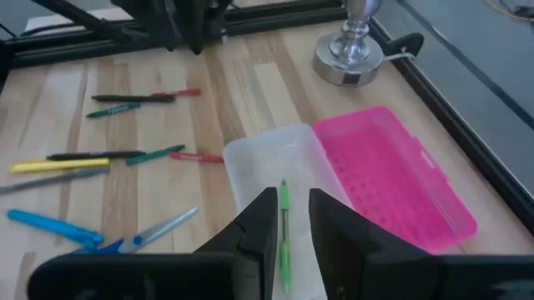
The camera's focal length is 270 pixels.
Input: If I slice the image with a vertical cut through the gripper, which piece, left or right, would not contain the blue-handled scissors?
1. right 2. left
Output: 1.
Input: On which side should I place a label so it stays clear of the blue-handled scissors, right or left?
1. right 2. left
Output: 1.
